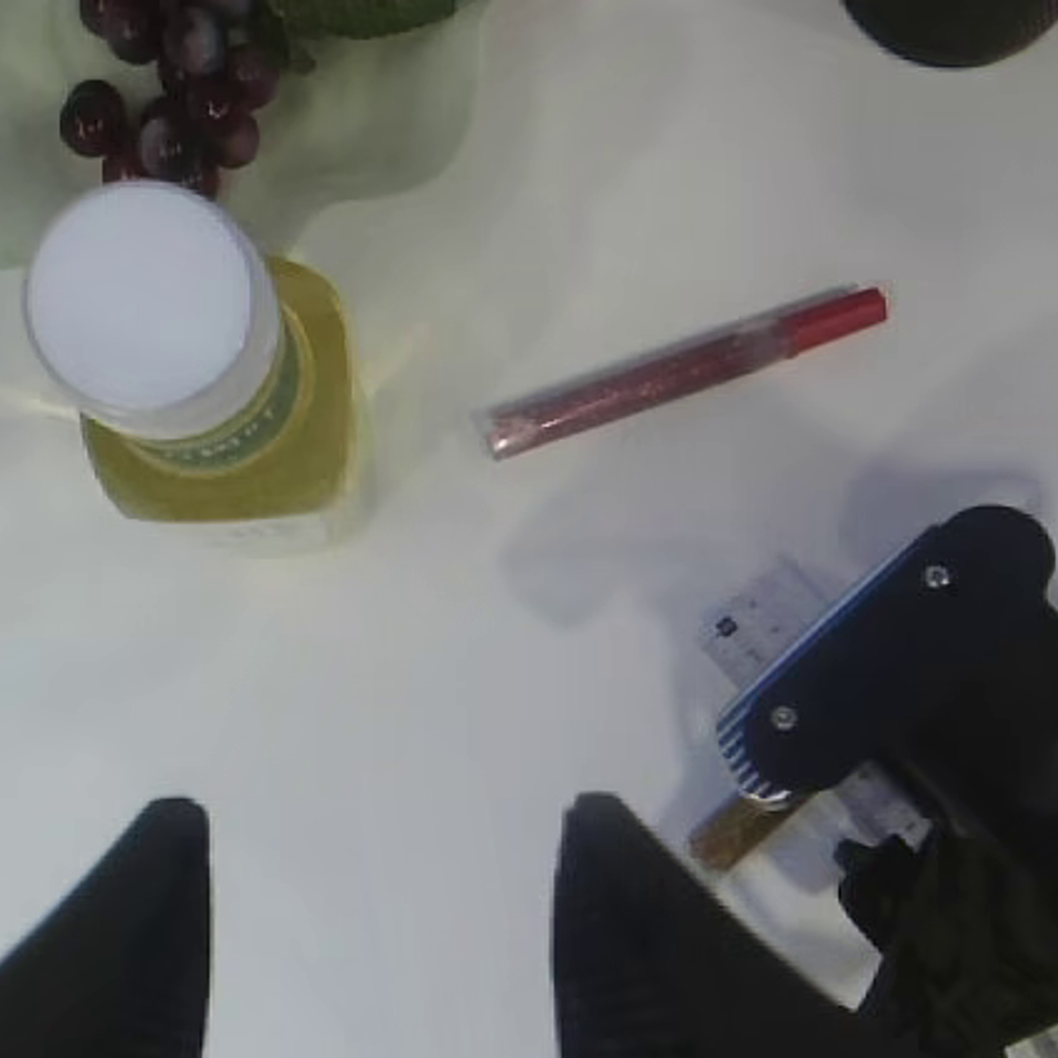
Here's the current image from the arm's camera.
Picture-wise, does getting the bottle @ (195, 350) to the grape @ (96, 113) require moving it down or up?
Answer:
up
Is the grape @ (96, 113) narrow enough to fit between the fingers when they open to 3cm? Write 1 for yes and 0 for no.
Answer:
1
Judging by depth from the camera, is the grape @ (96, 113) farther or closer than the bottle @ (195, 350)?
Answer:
farther
